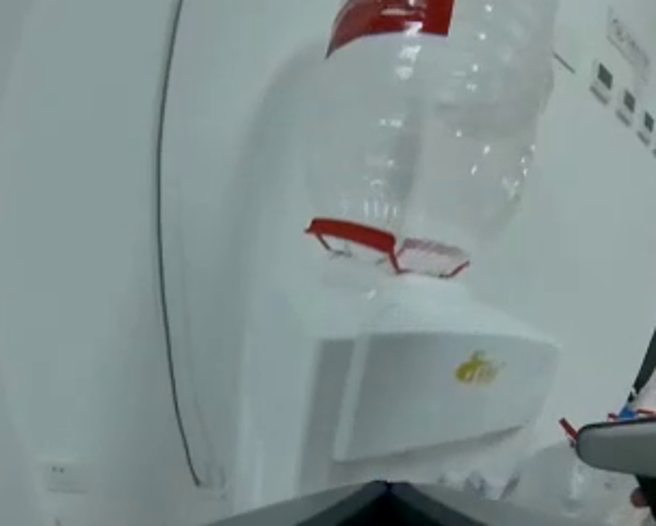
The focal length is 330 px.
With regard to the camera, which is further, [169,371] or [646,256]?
[646,256]

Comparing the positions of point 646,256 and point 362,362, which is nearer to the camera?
point 362,362

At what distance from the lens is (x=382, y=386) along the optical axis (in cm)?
21.5

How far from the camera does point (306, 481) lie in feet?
0.70

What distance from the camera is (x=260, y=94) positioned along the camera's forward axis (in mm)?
484

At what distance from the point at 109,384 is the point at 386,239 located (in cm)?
51.2

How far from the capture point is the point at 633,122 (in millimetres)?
703

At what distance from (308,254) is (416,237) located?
26.1 centimetres

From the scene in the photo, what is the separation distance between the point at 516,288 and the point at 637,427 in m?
0.61

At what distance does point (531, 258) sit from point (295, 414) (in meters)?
0.68

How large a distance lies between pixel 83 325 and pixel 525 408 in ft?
2.07

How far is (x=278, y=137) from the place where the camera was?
1.646ft

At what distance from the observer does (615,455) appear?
0.403 ft

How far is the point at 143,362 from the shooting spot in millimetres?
494

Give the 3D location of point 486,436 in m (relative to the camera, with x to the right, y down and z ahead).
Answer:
(0.177, 0.193, 0.306)

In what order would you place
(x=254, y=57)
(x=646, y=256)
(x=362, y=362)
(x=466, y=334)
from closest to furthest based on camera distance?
1. (x=362, y=362)
2. (x=466, y=334)
3. (x=254, y=57)
4. (x=646, y=256)

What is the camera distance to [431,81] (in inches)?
10.18

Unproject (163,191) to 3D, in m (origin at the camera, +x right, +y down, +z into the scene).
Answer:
(-0.241, -0.109, 0.470)

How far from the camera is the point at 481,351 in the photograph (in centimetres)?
24.4

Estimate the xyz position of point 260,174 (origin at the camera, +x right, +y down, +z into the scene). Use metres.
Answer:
(-0.102, -0.136, 0.504)

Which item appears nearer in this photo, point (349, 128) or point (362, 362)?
point (362, 362)

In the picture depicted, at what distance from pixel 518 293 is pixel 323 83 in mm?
621

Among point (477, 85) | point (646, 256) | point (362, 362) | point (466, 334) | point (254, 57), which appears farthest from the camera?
point (646, 256)
